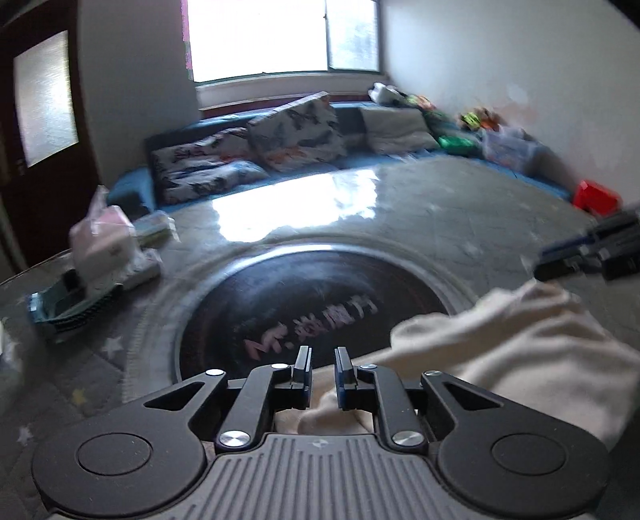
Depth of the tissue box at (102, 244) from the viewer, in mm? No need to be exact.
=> 270
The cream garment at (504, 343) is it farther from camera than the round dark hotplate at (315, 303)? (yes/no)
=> No.
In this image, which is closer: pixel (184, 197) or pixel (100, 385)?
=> pixel (100, 385)
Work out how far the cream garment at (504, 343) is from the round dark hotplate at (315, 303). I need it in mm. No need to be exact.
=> 159
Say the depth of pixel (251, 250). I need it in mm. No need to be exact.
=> 332
